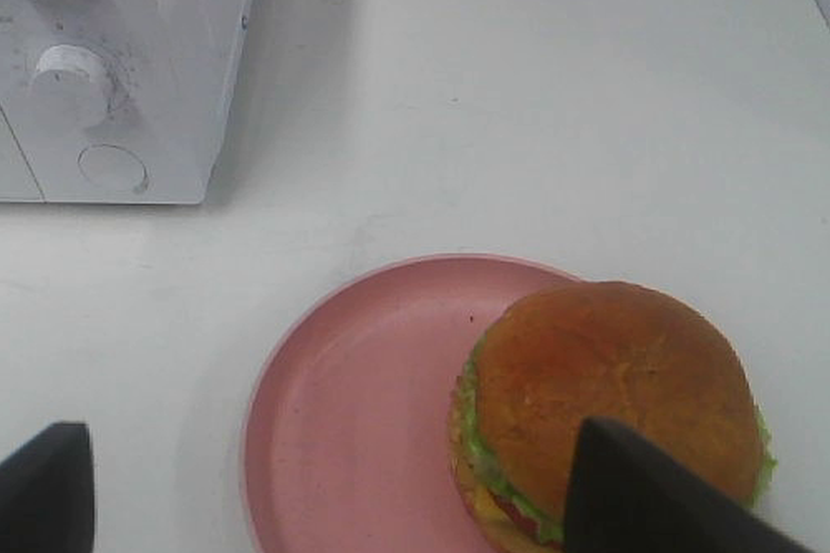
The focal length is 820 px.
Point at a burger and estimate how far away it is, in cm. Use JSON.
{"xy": [610, 398], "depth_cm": 28.6}
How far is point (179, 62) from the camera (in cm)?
40.0
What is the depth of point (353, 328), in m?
0.42
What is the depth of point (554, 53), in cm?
55.9
